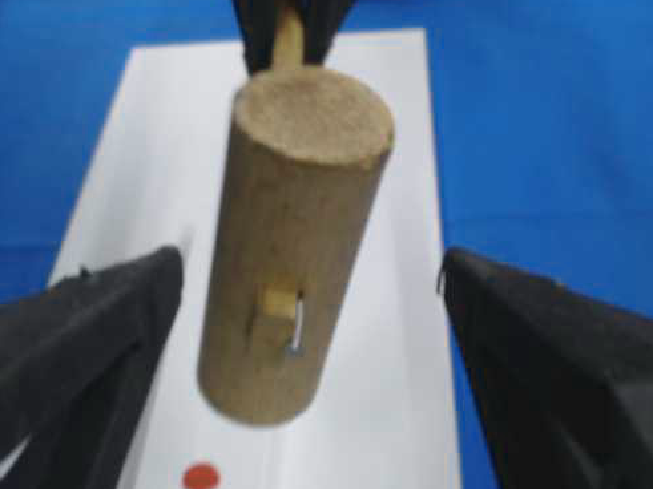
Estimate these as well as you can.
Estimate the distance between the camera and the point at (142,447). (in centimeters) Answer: 36.3 centimetres.
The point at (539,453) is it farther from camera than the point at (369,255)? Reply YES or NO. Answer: NO.
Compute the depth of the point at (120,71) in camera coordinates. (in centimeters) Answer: 61.4 centimetres.
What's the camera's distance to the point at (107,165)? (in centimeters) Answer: 53.4 centimetres.
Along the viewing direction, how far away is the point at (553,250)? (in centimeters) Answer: 45.5 centimetres.
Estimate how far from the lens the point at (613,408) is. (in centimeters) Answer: 9.0 centimetres.
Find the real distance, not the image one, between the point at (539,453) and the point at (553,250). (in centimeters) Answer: 33.8 centimetres.
